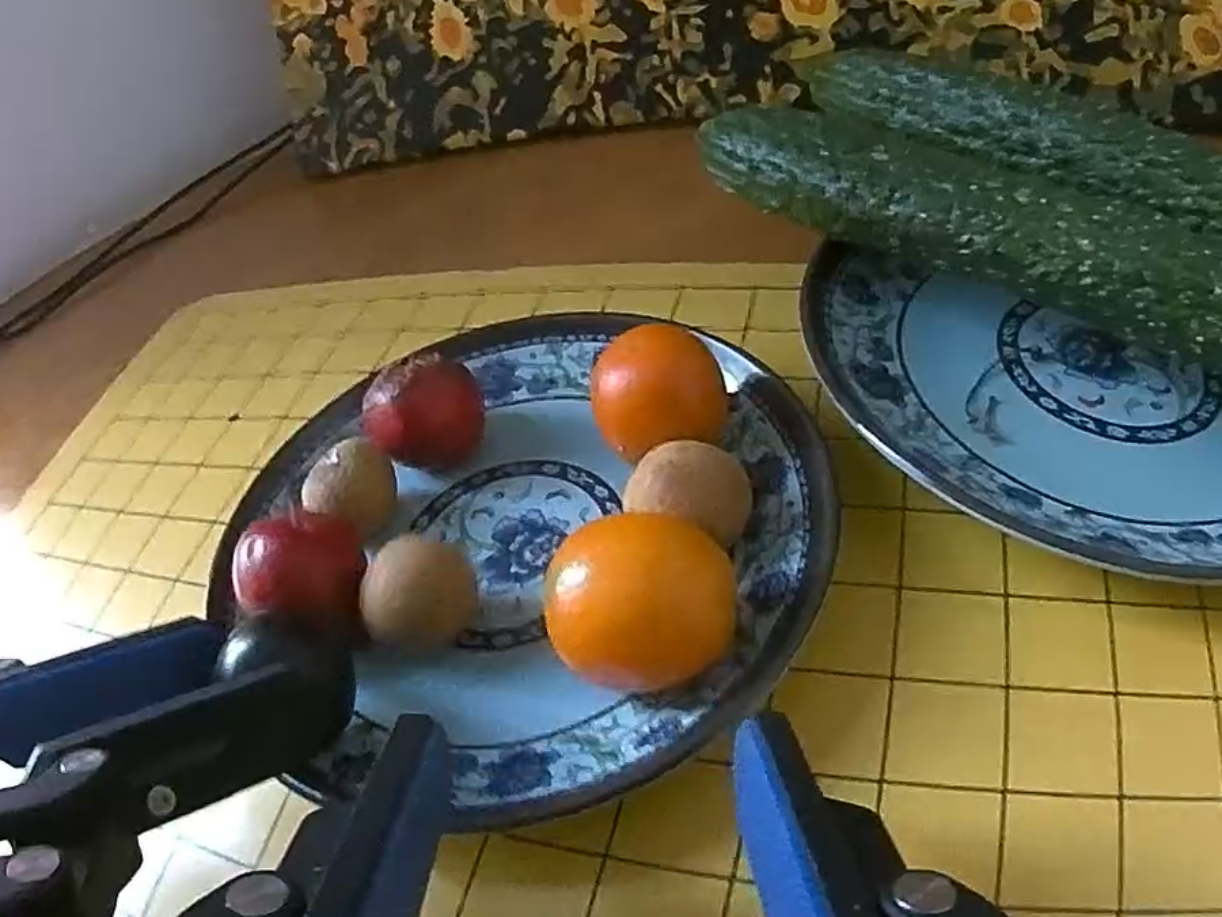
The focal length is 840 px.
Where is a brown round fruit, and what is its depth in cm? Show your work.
Pixel: (689, 481)
Endpoints: (638, 465), (750, 510)
Size in the image = √((750 - 638)² + (510 - 465)²) = 121 px
Real size ≈ 2.4 cm
Distance = focal length · real size / size in the image = 840 · 2.4 / 121 = 16.7 cm
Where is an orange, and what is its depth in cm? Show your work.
Pixel: (644, 597)
Endpoints: (545, 597), (733, 608)
Size in the image = √((733 - 545)² + (608 - 597)²) = 188 px
Real size ≈ 3.3 cm
Distance = focal length · real size / size in the image = 840 · 3.3 / 188 = 14.7 cm
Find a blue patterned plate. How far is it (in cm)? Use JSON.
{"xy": [1104, 450], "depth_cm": 17.3}
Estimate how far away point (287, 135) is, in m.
0.456
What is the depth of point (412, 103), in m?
0.381
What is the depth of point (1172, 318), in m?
0.153
